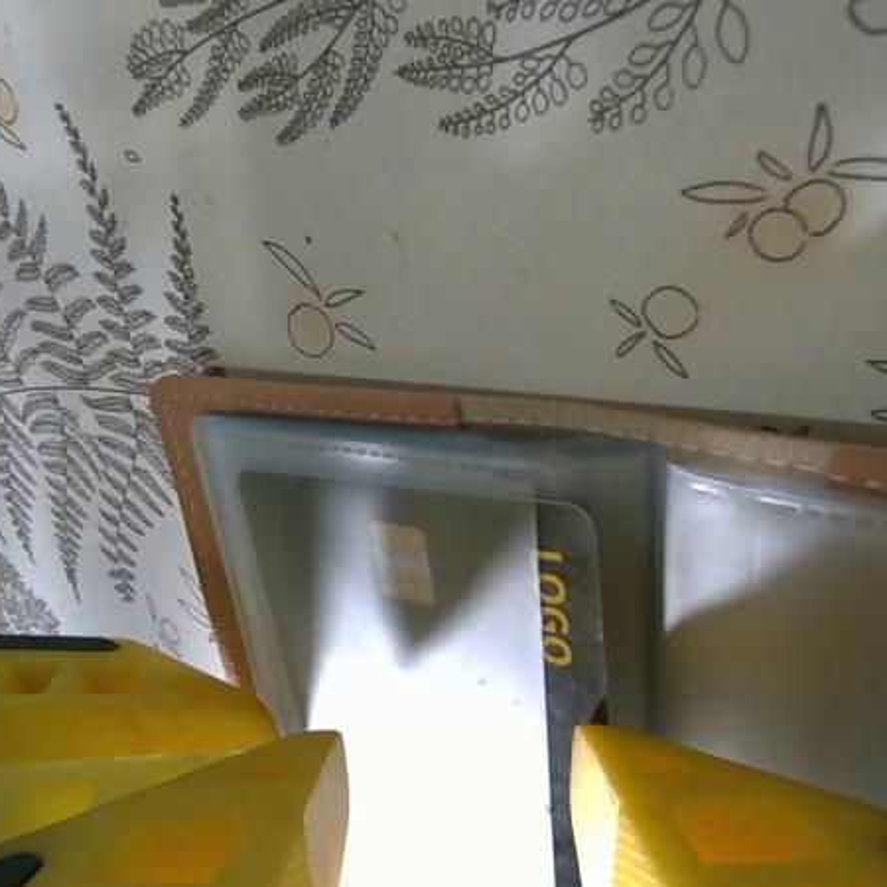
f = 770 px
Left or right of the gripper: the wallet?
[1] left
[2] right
[2] right
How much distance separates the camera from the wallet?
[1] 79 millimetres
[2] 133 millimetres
[1] 79 millimetres
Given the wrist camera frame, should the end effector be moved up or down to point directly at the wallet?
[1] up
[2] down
[1] up
